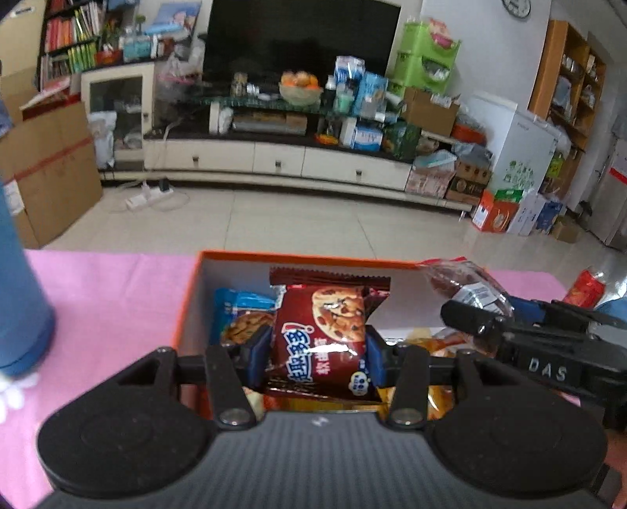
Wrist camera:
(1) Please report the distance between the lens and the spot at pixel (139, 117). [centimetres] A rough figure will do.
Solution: 121cm.
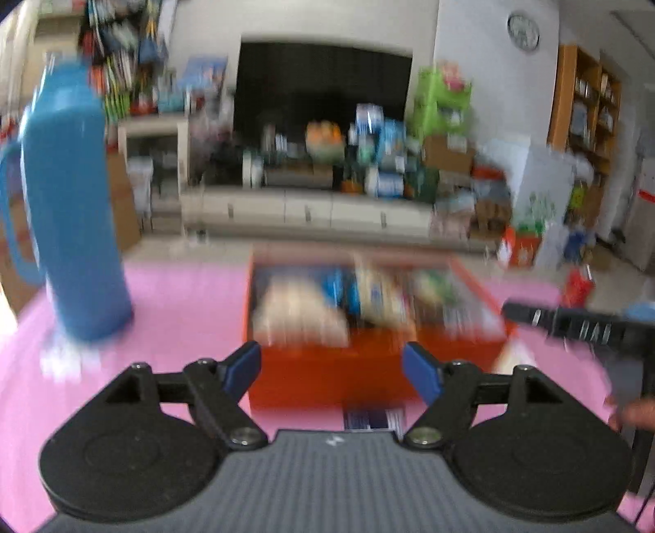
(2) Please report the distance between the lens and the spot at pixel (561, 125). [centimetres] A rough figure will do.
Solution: 185cm.
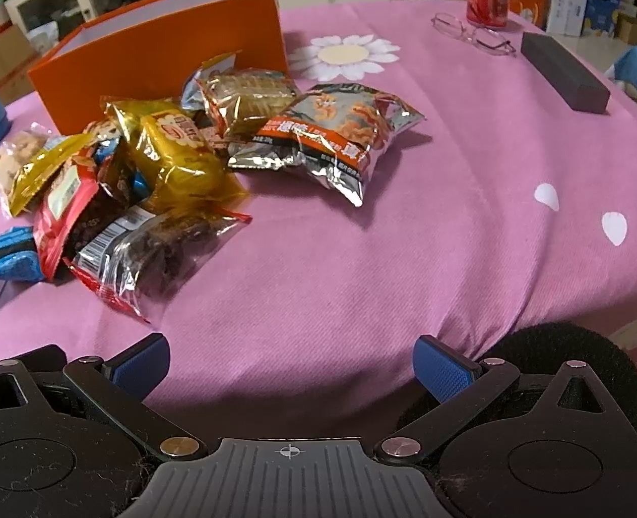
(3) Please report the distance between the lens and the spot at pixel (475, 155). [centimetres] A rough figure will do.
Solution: 26cm.
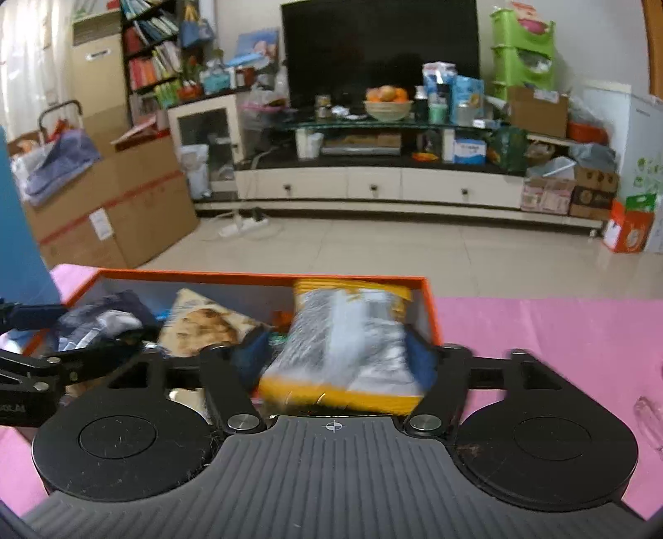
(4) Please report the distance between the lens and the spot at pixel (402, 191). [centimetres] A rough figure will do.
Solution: 133cm.
